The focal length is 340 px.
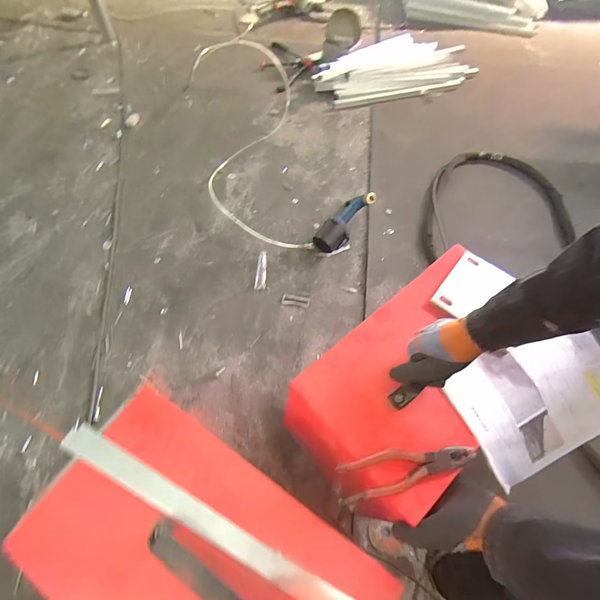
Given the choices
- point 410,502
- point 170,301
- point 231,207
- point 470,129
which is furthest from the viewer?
point 470,129

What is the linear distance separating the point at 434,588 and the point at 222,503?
20.70 inches

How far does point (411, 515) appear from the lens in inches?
17.97

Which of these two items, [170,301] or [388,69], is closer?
[170,301]

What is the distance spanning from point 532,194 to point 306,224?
859 millimetres

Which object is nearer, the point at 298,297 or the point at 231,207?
the point at 298,297

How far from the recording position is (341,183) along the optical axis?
129.6 cm

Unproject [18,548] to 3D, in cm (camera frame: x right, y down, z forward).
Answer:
(-35.0, 30.9, 42.1)

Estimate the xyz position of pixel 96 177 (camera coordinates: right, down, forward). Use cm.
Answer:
(-78.1, -47.0, 130.4)

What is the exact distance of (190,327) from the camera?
0.984m

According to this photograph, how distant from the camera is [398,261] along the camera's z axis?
112.6 cm

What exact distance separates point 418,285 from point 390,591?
1.471 ft

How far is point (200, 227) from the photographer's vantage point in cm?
114.2

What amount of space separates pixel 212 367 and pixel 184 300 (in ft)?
0.759

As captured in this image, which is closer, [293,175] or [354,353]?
[354,353]

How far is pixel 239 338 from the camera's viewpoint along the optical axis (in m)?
0.964

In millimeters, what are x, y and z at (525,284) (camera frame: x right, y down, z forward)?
(254, -17, 390)

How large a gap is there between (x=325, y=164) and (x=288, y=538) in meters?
1.221

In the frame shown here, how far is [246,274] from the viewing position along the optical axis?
3.572 ft

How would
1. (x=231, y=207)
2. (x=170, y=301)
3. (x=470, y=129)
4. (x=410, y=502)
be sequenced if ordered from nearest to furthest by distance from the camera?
(x=410, y=502) → (x=170, y=301) → (x=231, y=207) → (x=470, y=129)

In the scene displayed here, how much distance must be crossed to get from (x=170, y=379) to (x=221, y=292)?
0.969 feet

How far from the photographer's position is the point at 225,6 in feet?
7.067

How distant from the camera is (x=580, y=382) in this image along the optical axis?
0.572 meters
